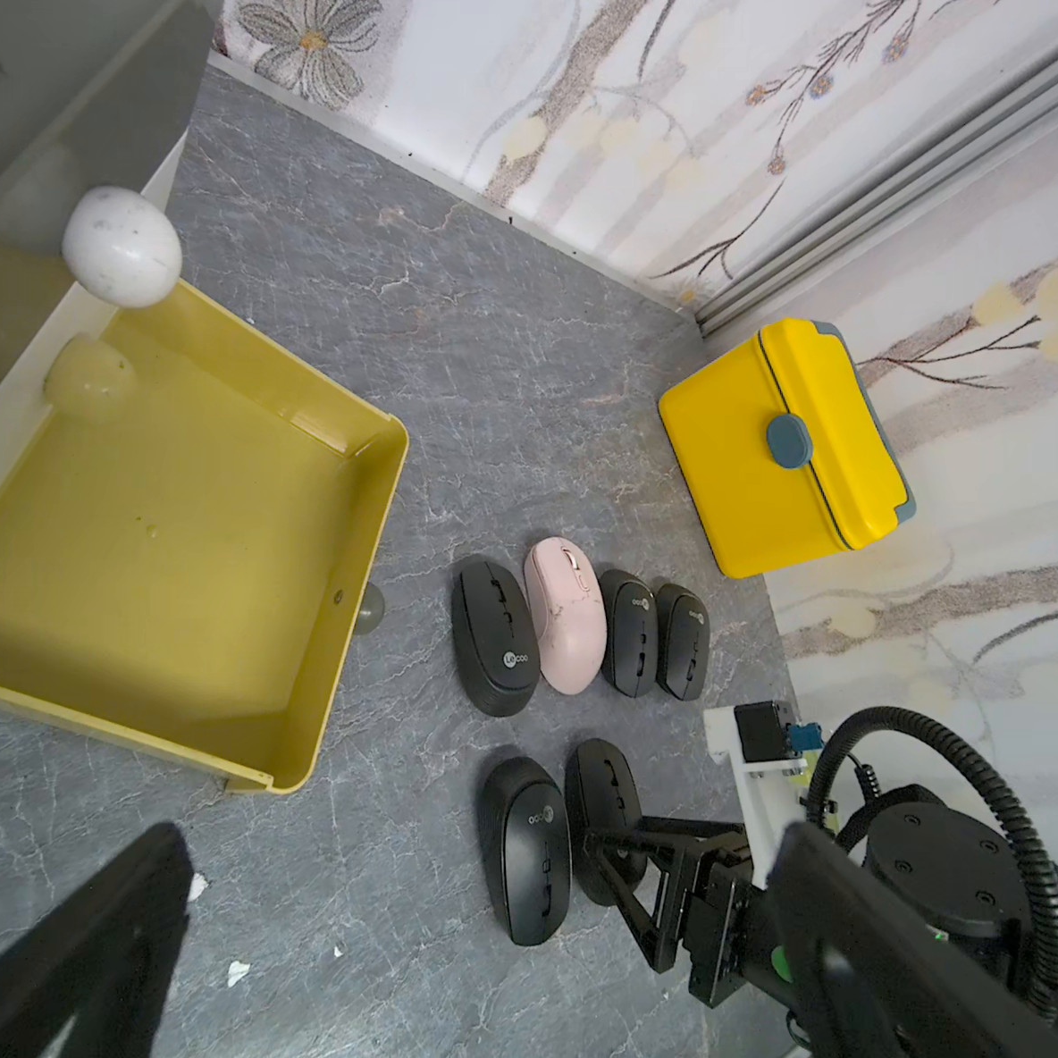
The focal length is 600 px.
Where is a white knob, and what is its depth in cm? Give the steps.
Location: (117, 244)
Edges: (96, 295), (151, 201)
Size in pixels = √((151 − 96)² + (295 − 201)²) = 109 px
Real size ≈ 2.7 cm
Distance from the camera = focal length × real size / size in pixels = 600 × 2.7 / 109 = 14.9 cm
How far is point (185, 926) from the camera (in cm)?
9.6
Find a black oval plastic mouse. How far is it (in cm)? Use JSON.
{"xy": [684, 620], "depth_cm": 52.3}
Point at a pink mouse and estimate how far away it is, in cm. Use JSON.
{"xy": [564, 594], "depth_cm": 43.6}
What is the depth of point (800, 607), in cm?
74.9
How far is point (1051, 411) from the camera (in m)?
0.575
